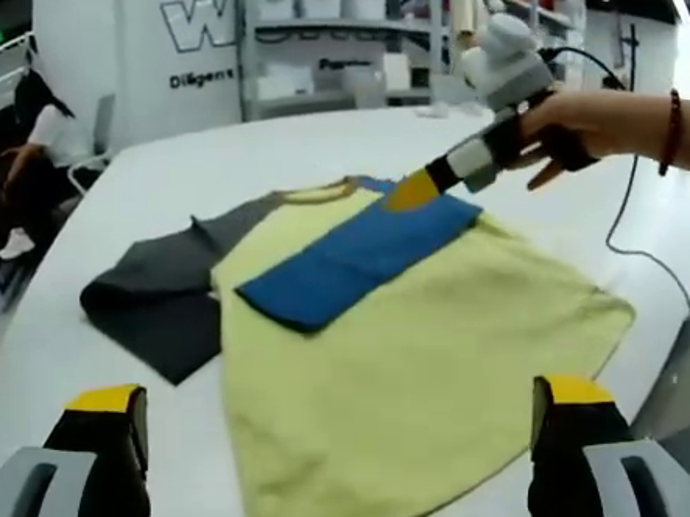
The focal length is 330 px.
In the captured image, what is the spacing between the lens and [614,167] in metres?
0.664

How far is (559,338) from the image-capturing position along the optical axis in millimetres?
229

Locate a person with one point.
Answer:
(41, 148)

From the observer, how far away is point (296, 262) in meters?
0.328

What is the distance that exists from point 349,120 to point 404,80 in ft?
5.909

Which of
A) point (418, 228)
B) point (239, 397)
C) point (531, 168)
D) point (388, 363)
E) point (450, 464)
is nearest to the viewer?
point (450, 464)

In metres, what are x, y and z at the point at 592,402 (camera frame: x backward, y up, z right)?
(-0.068, -0.043, 0.070)

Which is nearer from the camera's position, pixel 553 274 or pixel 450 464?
pixel 450 464

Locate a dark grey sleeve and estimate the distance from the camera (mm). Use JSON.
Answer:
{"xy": [150, 304], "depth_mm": 272}

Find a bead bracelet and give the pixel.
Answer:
(673,133)

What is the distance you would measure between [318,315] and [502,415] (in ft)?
0.523

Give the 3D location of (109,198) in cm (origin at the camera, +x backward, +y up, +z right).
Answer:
(-51.2, 10.7, -45.1)

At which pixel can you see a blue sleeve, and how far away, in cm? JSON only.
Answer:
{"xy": [352, 257], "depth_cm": 33.1}

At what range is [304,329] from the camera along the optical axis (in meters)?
0.255

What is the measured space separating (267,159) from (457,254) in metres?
0.456

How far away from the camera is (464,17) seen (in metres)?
1.279

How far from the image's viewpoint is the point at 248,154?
2.225 feet

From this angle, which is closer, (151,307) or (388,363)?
(388,363)

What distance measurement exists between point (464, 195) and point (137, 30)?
106.04 inches

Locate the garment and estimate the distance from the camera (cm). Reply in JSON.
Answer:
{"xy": [407, 374], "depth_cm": 21.7}

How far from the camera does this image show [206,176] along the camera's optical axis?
0.571 m

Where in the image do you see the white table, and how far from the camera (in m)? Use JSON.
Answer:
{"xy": [298, 156], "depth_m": 0.652}

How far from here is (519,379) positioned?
8.02 inches
